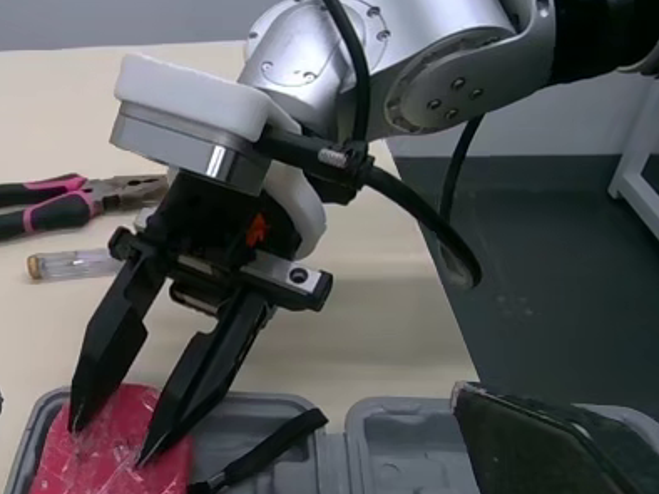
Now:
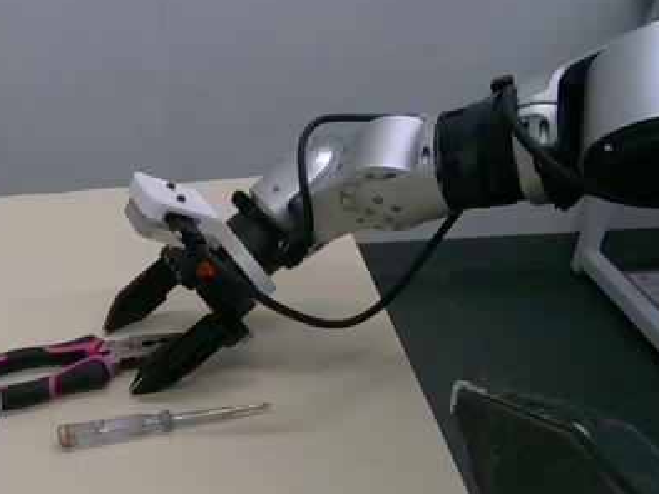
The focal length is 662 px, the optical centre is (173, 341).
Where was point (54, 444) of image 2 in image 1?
[24, 275]
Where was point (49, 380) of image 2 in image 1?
[24, 214]
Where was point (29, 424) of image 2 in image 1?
[0, 256]
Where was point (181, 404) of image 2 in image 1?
hidden
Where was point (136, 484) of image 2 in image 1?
hidden
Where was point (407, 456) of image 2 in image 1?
[400, 299]
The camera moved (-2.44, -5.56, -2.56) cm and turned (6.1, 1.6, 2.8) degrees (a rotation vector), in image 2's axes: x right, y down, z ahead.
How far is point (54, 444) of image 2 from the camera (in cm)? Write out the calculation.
Same point in image 1: (24, 275)
Lens distortion: small
With the camera's turn undone = (24, 275) rotated by (-6.1, -1.6, -2.8) degrees = (4, 353)
Disparity in y = 353 - 444 = -91 px
Pixels from centre = 353 - 341 = 12 px
Depth = (focal length * move down - pixels from centre * move ahead) / disparity = (662 * (-5.56) - 12 * (-2.56)) / (-91) = (-3680.72 - (-30.72)) / (-91) = -3650 / (-91) = 40.1 cm
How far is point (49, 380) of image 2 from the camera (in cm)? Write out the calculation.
Same point in image 1: (24, 214)
Lens distortion: small
With the camera's turn undone = (24, 214) rotated by (-6.1, -1.6, -2.8) degrees = (2, 293)
Disparity in y = 293 - 380 = -87 px
Pixels from centre = 293 - 341 = -48 px
Depth = (focal length * move down - pixels from centre * move ahead) / disparity = (662 * (-5.56) - (-48) * (-2.56)) / (-87) = (-3680.72 - 122.88) / (-87) = -3803.6 / (-87) = 43.7 cm
